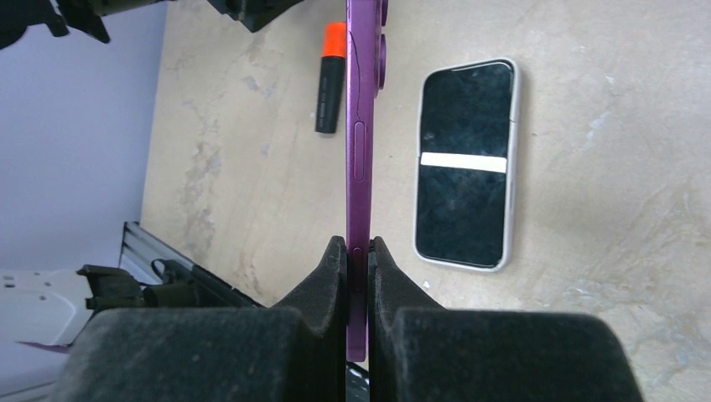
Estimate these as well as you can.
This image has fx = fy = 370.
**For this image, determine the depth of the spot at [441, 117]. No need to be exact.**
Around 28 centimeters.

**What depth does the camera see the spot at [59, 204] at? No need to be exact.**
The depth is 59 centimeters.

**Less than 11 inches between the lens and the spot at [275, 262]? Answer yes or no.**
No.

